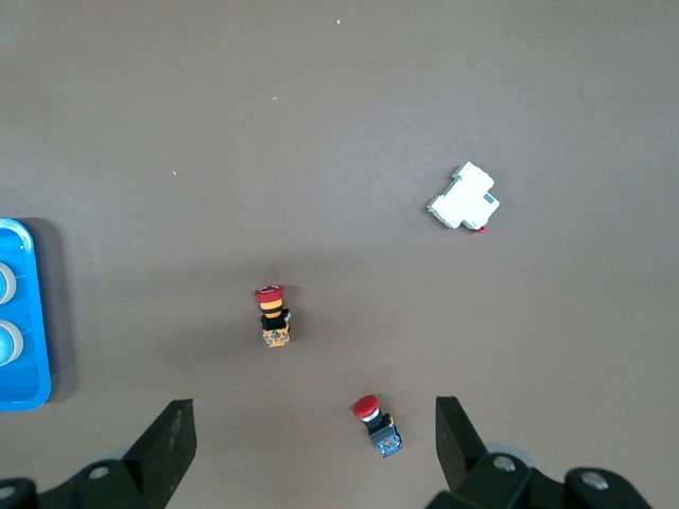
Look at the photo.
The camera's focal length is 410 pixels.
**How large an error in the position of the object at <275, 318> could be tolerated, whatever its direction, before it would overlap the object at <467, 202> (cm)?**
about 21.4 centimetres

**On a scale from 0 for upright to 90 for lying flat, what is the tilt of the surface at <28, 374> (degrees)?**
about 88°

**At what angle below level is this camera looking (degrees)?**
about 84°

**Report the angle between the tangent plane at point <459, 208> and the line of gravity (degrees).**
about 89°

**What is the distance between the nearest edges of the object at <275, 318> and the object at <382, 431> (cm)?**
about 12.9 centimetres

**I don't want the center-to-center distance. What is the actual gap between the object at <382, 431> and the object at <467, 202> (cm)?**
about 25.2 centimetres

